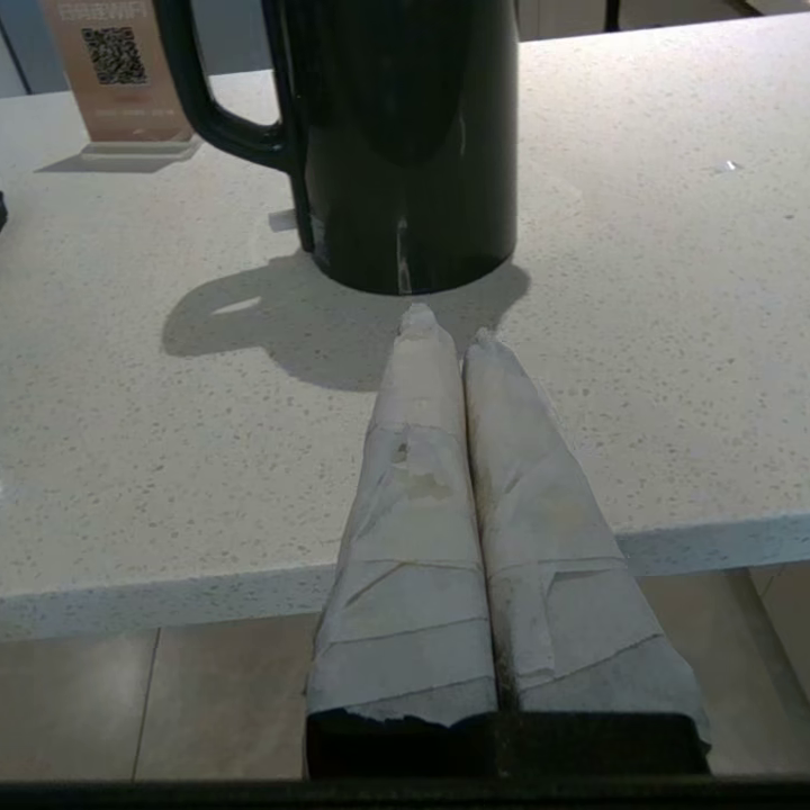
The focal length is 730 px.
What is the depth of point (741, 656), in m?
1.082
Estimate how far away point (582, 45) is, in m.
0.700
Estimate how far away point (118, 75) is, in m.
0.580
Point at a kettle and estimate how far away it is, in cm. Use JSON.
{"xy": [394, 135], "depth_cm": 37.7}
